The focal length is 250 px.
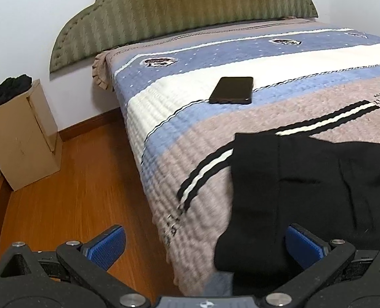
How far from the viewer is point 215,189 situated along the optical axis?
250 millimetres

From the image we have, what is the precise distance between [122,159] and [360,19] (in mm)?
2289

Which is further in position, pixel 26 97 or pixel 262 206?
pixel 26 97

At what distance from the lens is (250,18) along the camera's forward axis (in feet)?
5.47

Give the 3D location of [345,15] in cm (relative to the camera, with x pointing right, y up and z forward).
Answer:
(143.6, 135.7, 175.7)

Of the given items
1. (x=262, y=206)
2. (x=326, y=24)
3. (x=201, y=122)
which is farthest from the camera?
(x=326, y=24)

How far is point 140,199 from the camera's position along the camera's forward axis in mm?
1027

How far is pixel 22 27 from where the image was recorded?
1176 mm

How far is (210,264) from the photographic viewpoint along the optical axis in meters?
0.20

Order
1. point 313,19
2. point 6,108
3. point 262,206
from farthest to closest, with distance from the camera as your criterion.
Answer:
point 313,19
point 6,108
point 262,206

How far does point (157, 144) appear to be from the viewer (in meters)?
0.40

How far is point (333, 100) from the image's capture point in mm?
394

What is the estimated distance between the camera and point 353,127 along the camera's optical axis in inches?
12.24

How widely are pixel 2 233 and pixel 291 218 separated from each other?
1351 mm

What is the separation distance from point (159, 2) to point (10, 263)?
1695 mm

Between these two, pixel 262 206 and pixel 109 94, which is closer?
pixel 262 206

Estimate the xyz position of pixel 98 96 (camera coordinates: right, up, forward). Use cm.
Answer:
(-62.2, 39.4, 159.5)

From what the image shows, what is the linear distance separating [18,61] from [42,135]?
607 millimetres

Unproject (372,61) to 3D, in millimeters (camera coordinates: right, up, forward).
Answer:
(590, 315, 615)

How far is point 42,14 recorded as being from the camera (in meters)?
1.19

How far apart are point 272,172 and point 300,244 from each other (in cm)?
9.6

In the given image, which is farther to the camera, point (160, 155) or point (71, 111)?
point (71, 111)

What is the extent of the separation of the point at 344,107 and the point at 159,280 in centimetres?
69.0
